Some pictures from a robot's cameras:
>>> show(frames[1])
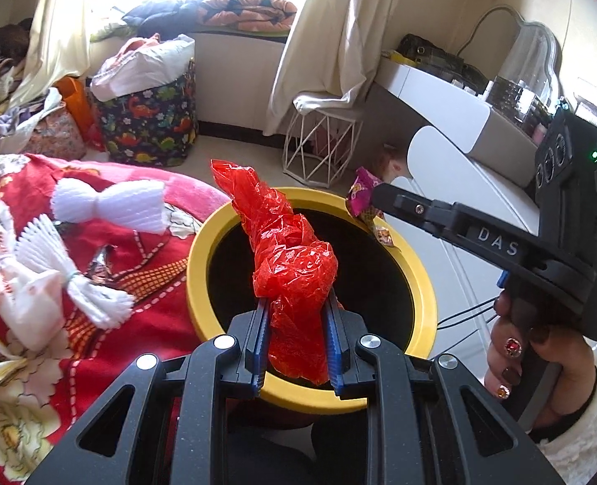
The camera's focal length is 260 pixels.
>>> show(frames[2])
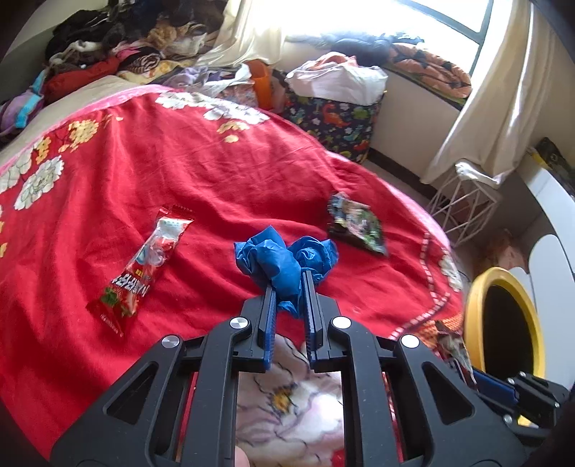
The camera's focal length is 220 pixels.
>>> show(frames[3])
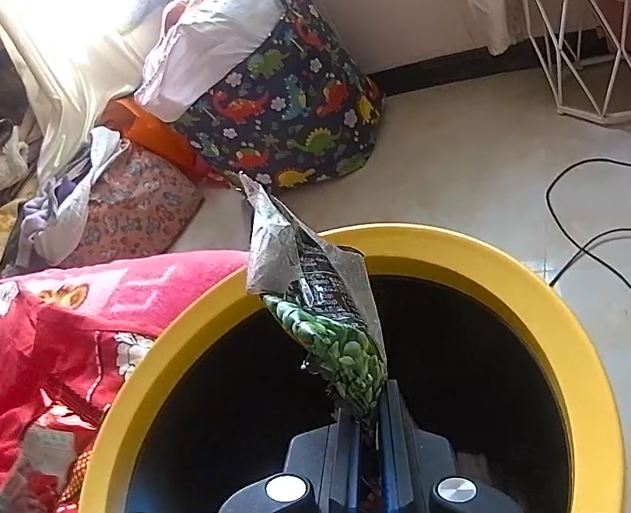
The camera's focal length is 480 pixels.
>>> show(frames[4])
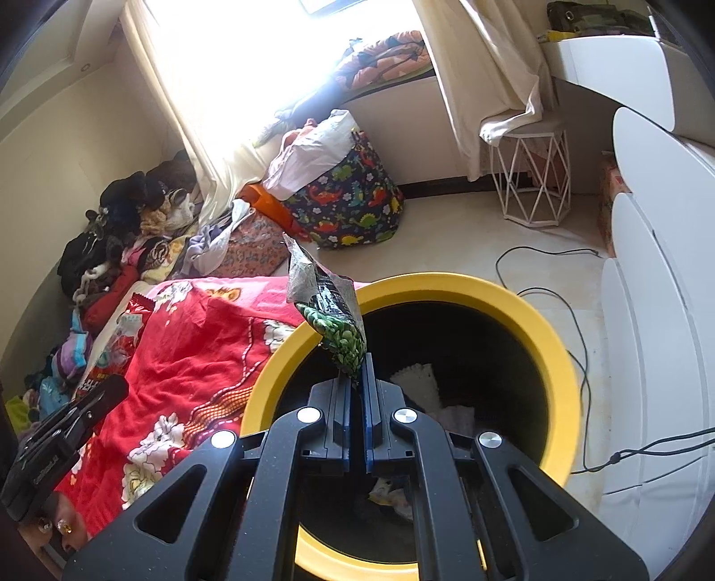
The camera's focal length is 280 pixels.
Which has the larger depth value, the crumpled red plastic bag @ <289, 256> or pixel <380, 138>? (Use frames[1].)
Pixel <380, 138>.
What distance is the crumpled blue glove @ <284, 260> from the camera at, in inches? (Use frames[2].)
Close to 4.4 inches.
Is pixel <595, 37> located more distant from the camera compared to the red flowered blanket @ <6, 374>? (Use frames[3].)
Yes.
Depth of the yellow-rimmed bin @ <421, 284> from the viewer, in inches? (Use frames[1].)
Approximately 10.9 inches.
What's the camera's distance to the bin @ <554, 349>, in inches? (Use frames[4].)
Around 6.0 inches.
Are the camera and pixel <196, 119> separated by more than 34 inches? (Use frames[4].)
Yes.
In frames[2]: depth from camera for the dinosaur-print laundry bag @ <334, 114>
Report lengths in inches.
Around 36.2 inches.
